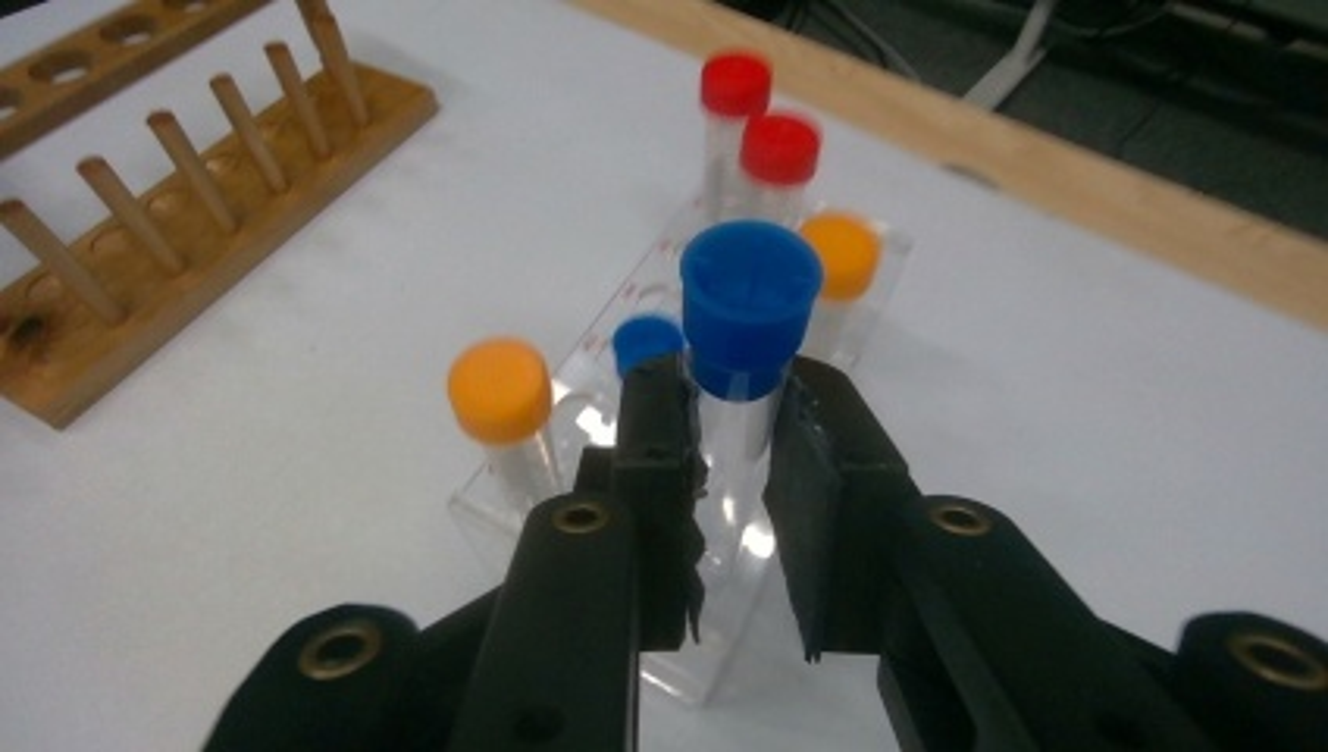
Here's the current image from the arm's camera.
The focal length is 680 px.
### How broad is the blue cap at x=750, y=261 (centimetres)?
~1.3 centimetres

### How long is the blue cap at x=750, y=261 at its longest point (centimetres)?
~2.1 centimetres

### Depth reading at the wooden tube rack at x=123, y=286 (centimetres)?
~28.9 centimetres

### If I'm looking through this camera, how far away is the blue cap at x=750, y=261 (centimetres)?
~7.1 centimetres

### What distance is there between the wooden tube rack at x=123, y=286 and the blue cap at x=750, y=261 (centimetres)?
~32.5 centimetres

